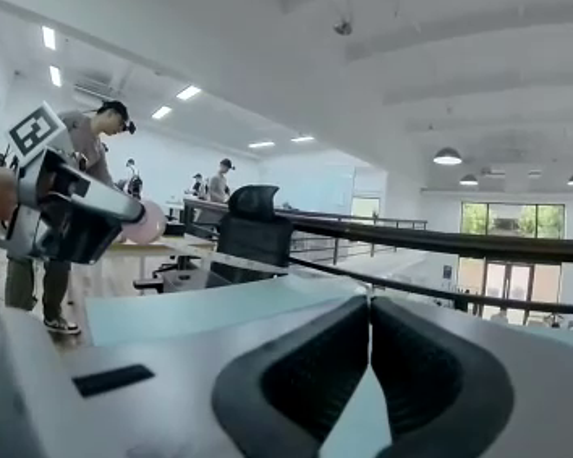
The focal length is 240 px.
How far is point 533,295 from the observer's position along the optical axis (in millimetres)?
4459

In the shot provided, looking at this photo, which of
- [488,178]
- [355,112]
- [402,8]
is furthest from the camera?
[488,178]

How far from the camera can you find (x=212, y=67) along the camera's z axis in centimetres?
238.3

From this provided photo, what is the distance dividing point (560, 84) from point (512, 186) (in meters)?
3.00

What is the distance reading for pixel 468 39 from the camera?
6.731 feet

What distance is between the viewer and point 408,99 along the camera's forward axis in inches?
151.12

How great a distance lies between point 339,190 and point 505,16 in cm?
464.0

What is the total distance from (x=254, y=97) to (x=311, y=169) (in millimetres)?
3251

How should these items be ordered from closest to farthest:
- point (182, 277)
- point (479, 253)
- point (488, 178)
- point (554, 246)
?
point (554, 246), point (479, 253), point (182, 277), point (488, 178)

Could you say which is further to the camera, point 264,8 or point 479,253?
point 264,8

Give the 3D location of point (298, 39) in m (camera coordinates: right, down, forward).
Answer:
(-0.008, -2.556, 2.808)

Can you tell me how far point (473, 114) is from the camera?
3628 millimetres

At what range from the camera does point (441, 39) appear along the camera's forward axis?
2164mm

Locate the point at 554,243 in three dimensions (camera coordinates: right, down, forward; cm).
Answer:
(78.4, 9.7, 46.3)

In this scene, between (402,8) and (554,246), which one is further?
(402,8)

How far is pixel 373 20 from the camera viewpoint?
236.6 cm

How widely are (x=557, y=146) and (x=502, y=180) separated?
168.1cm

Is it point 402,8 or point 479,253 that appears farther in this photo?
point 402,8

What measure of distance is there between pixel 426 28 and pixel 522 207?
504.5cm

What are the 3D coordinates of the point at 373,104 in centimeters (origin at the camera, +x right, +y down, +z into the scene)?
(160.9, -246.4, 421.6)

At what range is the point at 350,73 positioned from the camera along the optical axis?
3.60 meters

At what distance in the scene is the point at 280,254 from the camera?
45.01 inches

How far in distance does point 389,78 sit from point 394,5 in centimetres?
176.0
